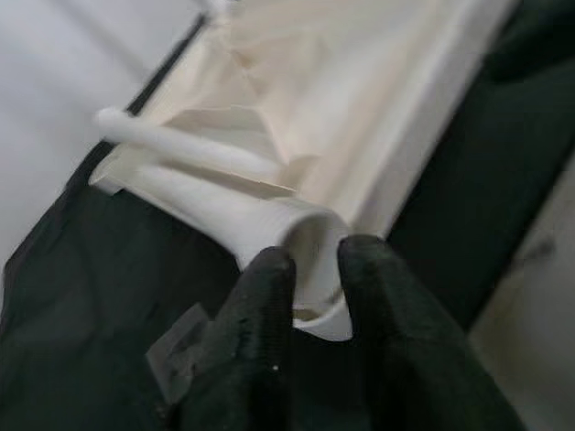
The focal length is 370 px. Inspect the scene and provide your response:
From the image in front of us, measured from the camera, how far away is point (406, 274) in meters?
0.07

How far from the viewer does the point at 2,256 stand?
78.2 cm

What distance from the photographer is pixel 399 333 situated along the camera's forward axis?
2.43 inches

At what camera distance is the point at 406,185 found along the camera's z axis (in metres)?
0.21

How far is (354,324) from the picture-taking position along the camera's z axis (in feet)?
0.24

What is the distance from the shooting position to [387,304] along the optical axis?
6.7cm

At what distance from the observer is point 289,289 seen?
8.0cm

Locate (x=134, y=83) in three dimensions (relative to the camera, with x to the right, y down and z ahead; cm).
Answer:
(-32.8, -28.3, 80.2)

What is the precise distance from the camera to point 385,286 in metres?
0.07

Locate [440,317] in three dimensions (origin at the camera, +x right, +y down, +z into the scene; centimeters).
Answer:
(2.7, 1.8, 6.4)

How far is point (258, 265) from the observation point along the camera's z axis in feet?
0.28
